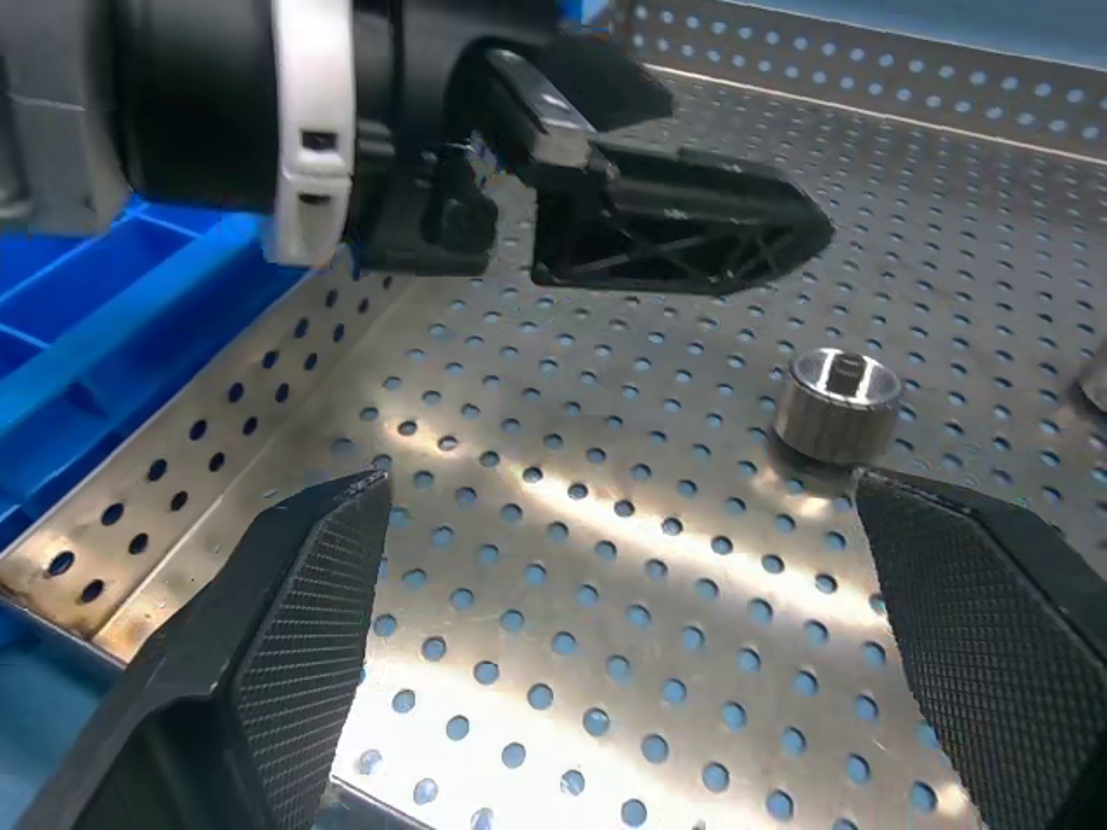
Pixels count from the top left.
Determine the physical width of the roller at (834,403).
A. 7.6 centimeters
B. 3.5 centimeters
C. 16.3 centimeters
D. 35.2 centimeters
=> B. 3.5 centimeters
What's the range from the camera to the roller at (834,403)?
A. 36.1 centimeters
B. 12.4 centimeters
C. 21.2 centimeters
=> C. 21.2 centimeters
